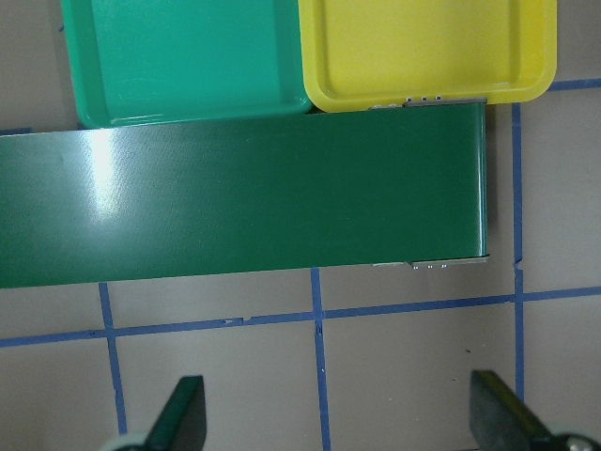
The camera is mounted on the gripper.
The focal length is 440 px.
depth of the point at column 396, row 346	52.2cm
camera depth of the point at column 587, row 332	52.3cm
depth reading for the point at column 431, row 327	51.9cm
camera depth of the point at column 321, row 277	50.9cm
camera-to-point at column 313, row 437 distance	53.7cm
the point at column 587, row 332 to the point at column 535, row 257 dist	11.6cm
the point at column 289, row 431 distance to camera	53.5cm
measured depth of the point at column 535, row 257	50.9cm
